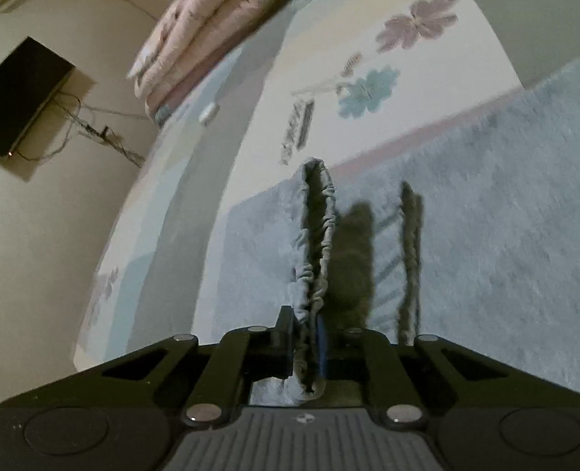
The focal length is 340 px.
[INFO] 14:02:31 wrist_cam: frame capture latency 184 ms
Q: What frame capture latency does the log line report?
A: The log line reports a frame capture latency of 184 ms.
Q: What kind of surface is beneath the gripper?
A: A bed with a patterned sheet
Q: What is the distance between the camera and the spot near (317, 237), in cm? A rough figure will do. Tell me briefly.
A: Approximately 16 centimeters.
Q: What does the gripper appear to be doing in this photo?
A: It appears to be pinching and handling a piece of grey fabric.
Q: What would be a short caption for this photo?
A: Black gripper holding grey fabric on a bed
